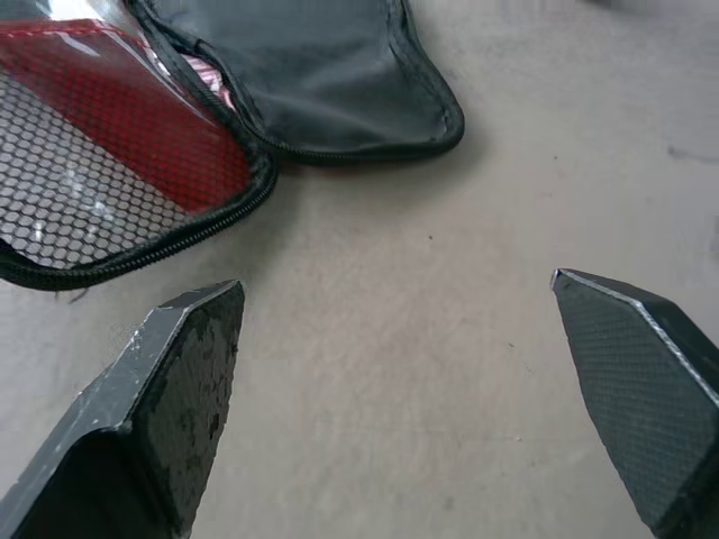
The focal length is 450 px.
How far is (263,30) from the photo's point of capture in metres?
0.255

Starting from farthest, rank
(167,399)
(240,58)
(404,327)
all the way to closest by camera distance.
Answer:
(240,58) > (404,327) > (167,399)

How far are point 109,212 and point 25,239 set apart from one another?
2.9 centimetres

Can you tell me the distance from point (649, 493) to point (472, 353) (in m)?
0.089

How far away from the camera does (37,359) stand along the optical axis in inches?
5.41

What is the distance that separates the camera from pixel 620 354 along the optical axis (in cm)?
7.5

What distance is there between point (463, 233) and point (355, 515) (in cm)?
11.7

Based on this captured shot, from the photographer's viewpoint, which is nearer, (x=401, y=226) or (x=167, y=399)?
(x=167, y=399)

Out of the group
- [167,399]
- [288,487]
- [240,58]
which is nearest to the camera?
[167,399]

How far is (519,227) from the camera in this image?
19.6 centimetres

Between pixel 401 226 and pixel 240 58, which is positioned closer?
pixel 401 226

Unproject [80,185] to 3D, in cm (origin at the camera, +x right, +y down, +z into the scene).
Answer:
(-10.8, -3.4, 17.0)

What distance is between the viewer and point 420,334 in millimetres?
160

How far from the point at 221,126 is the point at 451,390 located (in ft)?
0.507

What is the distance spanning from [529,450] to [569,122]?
0.603 feet

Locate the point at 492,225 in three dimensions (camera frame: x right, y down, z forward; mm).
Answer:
(57, -21, 194)

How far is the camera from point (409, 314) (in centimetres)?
16.4

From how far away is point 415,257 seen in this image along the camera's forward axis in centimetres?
17.9

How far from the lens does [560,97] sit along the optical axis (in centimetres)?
25.7

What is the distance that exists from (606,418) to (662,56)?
1.060 feet

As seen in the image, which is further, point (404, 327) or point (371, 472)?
point (404, 327)

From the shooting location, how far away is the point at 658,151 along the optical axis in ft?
0.788

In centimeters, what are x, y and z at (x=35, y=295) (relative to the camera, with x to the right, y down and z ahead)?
(-11.0, 0.8, 14.9)
